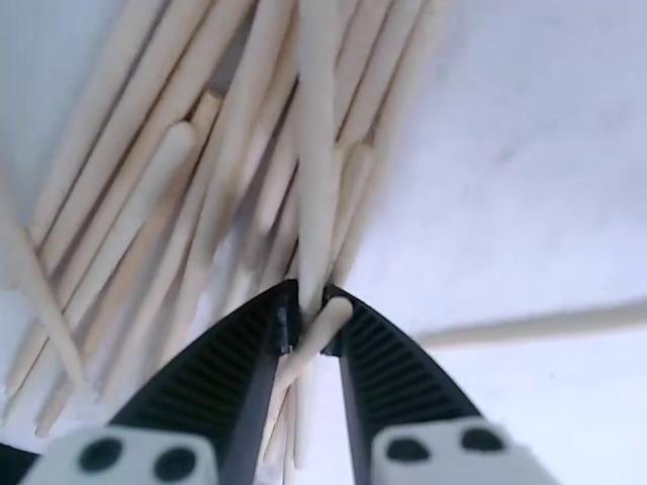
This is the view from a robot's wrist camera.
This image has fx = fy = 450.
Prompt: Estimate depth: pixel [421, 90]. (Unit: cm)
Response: It's roughly 9.4 cm from the lens.

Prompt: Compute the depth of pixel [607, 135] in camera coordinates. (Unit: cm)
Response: 9.8 cm.

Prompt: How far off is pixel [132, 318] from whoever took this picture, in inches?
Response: 5.7 in from the camera.

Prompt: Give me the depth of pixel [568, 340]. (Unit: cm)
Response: Close to 13.9 cm.

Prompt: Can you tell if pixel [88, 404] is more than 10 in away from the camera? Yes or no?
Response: No.

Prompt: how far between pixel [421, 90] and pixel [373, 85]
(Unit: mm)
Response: Straight line: 10 mm.

